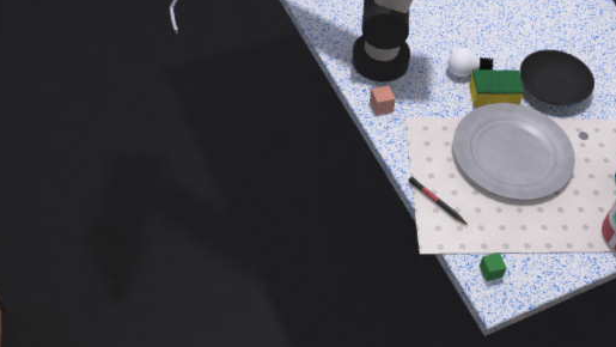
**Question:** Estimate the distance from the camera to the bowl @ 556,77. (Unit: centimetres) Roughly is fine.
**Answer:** 142

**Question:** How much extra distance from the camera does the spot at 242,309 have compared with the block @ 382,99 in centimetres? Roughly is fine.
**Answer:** 70

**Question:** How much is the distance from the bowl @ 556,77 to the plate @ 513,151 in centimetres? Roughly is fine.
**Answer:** 22

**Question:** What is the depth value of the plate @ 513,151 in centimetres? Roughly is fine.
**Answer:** 130

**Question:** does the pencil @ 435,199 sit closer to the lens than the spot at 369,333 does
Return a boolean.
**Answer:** True

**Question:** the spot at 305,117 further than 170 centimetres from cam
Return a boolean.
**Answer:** True

